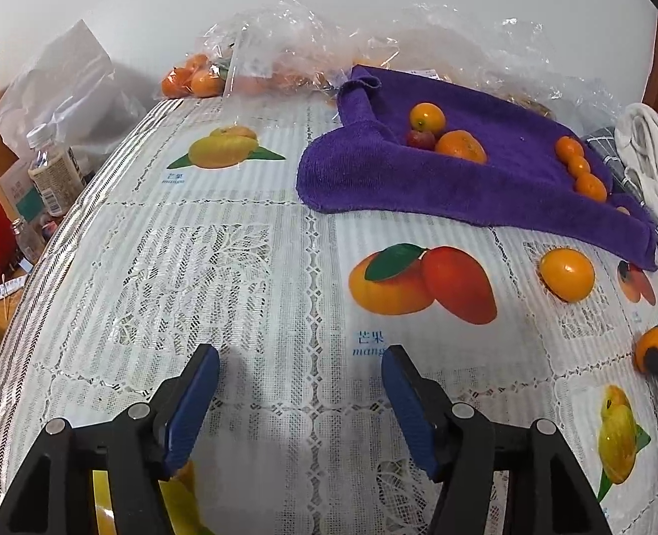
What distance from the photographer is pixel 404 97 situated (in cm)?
30.3

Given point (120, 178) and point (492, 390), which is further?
point (120, 178)

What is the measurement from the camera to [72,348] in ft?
0.345

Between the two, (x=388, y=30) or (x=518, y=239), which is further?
(x=388, y=30)

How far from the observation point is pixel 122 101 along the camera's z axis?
1.055 feet

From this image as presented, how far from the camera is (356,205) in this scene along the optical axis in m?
0.180

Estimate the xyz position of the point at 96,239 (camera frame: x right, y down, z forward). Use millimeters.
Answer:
(-142, -18, 149)

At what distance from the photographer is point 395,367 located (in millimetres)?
101

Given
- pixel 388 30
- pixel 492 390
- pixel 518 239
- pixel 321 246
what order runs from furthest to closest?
pixel 388 30
pixel 518 239
pixel 321 246
pixel 492 390

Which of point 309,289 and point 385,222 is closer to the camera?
point 309,289

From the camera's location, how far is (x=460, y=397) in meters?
0.115

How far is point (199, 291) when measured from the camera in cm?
13.7

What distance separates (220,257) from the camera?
0.150 metres

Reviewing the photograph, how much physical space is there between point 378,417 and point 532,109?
45.5 cm

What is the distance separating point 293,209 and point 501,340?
0.137m

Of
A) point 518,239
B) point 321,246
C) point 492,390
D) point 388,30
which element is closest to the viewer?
point 492,390

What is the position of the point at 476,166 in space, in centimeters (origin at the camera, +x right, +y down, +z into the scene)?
(9.3, -6.2, 16.8)

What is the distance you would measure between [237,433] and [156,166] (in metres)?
0.198

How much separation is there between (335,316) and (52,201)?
353mm

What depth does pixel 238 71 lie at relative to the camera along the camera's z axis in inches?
10.57

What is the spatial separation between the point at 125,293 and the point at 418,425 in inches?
5.59

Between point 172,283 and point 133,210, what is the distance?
0.243 ft

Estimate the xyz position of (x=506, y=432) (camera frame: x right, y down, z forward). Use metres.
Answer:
(0.052, 0.046, 0.068)
